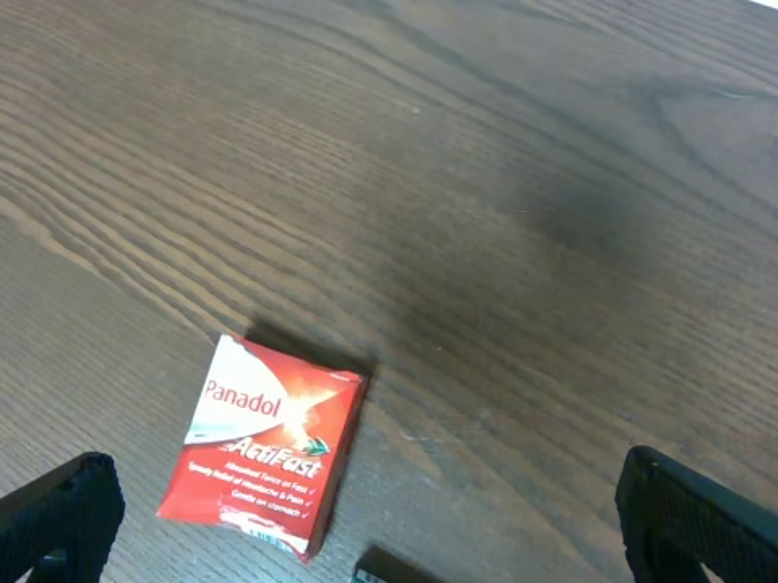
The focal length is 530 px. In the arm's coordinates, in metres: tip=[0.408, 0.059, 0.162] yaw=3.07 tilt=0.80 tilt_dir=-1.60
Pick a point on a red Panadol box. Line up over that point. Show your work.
Red Panadol box: pixel (260, 467)
Where the gripper would land: (370, 480)
Error right in the image ~ -0.046 m
Error up in the image ~ 0.005 m
Image right, in the arm's axes = (cos(yaw), sin(yaw)) = (cos(3.07), sin(3.07)) = (-0.997, 0.072)
Image up, in the arm's axes = (-sin(yaw), cos(yaw)) = (-0.072, -0.997)
Move = error right * image right + error up * image up = -0.046 * (-0.997, 0.072) + 0.005 * (-0.072, -0.997) = (0.046, -0.008) m
Goal = tip + move = (0.408, 0.059) + (0.046, -0.008) = (0.454, 0.051) m
Length of the move = sqrt(0.046**2 + (-0.008)**2) = 0.047 m
Lined up already (within 0.02 m)? 0.047 >= 0.02, so no
